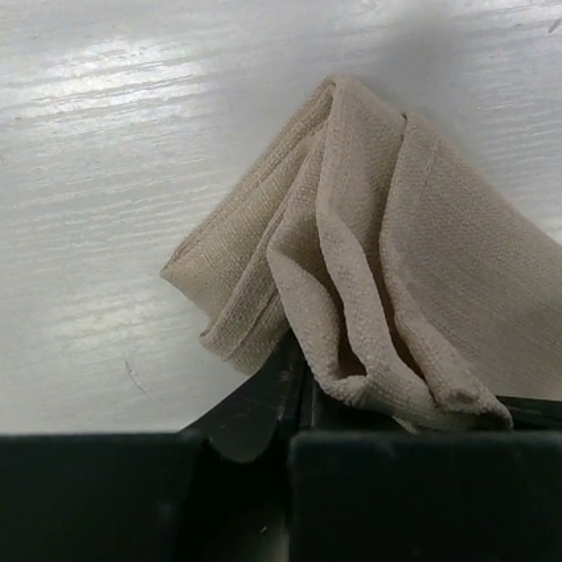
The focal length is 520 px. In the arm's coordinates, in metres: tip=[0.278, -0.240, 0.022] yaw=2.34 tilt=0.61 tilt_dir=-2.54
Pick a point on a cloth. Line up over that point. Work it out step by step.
Cloth: at (413, 224)
Spot straight below the gripper: (307, 329)
Error right in the image ~ 0.026 m
Error up in the image ~ 0.035 m
Image right, in the arm's axes = (cos(yaw), sin(yaw)) = (cos(2.34), sin(2.34)) = (-0.696, 0.718)
Image up, in the arm's axes = (-sin(yaw), cos(yaw)) = (-0.718, -0.696)
Move = error right * image right + error up * image up = 0.026 * (-0.696, 0.718) + 0.035 * (-0.718, -0.696) = (-0.043, -0.006) m
New position = tip + move = (0.278, -0.240) + (-0.043, -0.006) = (0.235, -0.246) m
Length of the move = sqrt((-0.043)**2 + (-0.006)**2) = 0.043 m
Lined up before the move (within 0.02 m)? 0.043 >= 0.02, so no
